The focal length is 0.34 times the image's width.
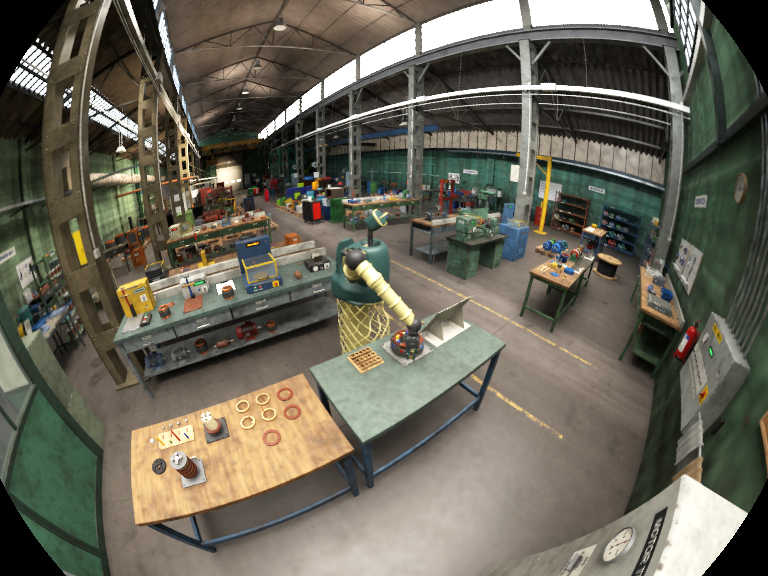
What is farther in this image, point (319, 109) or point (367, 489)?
point (319, 109)

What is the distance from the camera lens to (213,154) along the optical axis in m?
27.194

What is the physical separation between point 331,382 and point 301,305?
217.9 cm

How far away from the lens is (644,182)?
558.4 centimetres

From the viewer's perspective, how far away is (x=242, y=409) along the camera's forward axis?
4.022 feet

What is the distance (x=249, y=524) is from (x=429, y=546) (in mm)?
1269

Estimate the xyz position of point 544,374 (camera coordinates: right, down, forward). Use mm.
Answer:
(1883, 1015, 2512)

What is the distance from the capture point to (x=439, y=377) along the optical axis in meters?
1.524

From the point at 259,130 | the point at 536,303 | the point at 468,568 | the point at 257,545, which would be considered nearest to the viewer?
the point at 468,568

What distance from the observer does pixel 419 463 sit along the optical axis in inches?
67.78

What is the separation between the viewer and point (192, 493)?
0.707m

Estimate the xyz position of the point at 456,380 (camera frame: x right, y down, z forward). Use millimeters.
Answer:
(451, 575, 1494)

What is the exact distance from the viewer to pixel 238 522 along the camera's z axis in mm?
1102

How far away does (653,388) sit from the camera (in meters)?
1.899

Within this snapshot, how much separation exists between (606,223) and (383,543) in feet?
39.672

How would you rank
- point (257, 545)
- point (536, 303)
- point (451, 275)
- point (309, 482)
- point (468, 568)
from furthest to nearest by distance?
point (451, 275)
point (536, 303)
point (309, 482)
point (257, 545)
point (468, 568)

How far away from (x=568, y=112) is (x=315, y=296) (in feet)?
36.334

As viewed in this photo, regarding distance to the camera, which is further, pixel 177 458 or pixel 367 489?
pixel 367 489

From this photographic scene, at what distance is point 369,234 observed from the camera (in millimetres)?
1943

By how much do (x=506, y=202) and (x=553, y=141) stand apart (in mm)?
4204

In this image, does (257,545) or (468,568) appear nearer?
(468,568)

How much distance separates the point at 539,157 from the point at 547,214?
11.216ft

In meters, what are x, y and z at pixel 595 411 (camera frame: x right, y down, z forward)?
(2.280, 1.331, 1.898)
